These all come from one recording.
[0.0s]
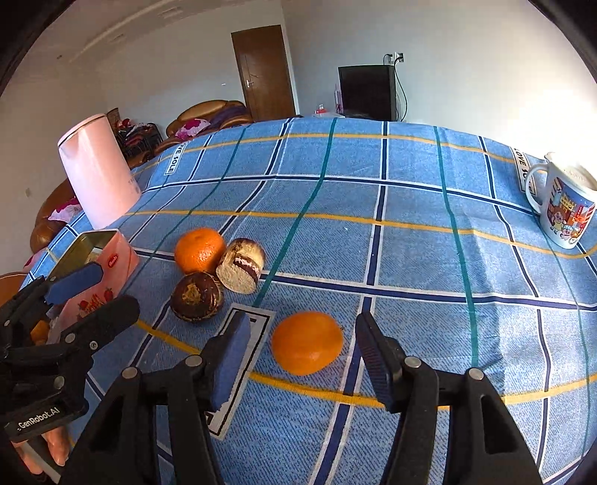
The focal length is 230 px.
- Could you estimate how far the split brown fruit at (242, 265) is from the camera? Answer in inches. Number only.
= 6.2
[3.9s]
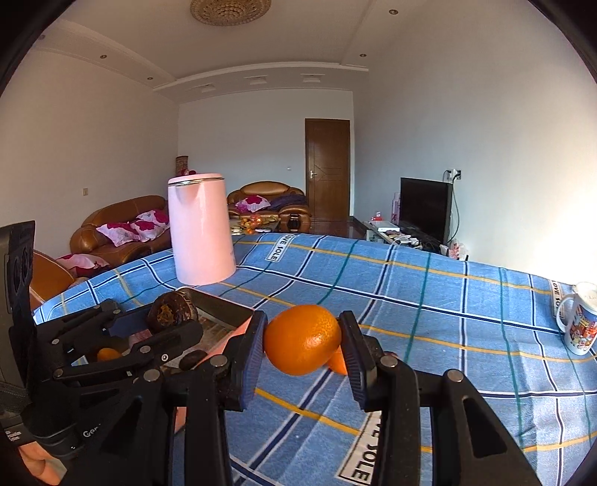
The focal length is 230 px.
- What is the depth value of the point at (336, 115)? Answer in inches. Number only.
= 152.2
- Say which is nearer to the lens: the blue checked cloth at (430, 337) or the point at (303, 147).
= blue checked cloth at (430, 337)
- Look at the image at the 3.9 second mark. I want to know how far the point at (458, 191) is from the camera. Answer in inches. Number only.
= 53.8
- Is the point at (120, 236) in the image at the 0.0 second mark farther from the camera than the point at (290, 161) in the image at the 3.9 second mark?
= no
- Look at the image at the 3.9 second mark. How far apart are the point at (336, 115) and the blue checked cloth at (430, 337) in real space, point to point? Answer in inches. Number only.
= 183.2
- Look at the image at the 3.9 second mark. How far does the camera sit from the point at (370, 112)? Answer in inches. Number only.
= 117.8
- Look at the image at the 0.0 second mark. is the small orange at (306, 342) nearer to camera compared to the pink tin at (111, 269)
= yes
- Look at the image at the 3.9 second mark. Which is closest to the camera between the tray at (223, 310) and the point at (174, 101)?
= tray at (223, 310)
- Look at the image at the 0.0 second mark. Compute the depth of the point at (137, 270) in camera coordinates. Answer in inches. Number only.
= 8.4
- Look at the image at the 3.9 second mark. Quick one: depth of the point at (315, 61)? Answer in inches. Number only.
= 104.5
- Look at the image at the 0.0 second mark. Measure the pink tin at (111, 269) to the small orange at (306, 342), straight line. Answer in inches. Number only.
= 8.7
